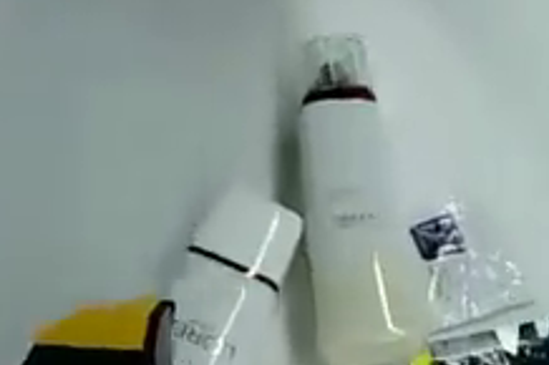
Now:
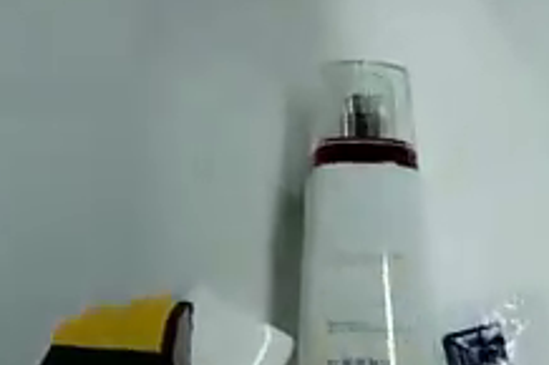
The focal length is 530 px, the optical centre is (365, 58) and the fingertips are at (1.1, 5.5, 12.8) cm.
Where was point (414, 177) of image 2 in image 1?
[378, 116]
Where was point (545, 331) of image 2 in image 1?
[488, 221]
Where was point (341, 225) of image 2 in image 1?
[329, 146]
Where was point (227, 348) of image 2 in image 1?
[244, 217]
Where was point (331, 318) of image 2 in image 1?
[327, 214]
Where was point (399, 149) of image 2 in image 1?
[364, 91]
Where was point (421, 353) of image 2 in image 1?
[396, 237]
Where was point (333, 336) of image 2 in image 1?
[330, 227]
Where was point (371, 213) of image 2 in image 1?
[350, 137]
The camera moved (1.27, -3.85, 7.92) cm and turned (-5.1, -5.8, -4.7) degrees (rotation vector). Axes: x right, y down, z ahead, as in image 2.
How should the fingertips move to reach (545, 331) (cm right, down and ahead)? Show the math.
Match in image 1: (488, 221)
Lens distortion: too large to triangulate
Depth by eye: about 17.3 cm
Right of the camera: about 6.8 cm
Down from the camera: about 10.3 cm
From the fingertips = (right, down, depth) - fingertips = (6.8, 10.3, 17.3) - (1.1, 5.5, 12.8) = (5.7, 4.8, 4.5) cm
Between the fingers? no
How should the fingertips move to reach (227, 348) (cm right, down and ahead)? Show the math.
Match in image 1: (244, 217)
Lens distortion: too large to triangulate
Depth by eye: about 13.5 cm
Right of the camera: about -4.0 cm
Down from the camera: about 8.5 cm
From the fingertips = (right, down, depth) - fingertips = (-4.0, 8.5, 13.5) - (1.1, 5.5, 12.8) = (-5.1, 3.0, 0.7) cm
Between the fingers? no
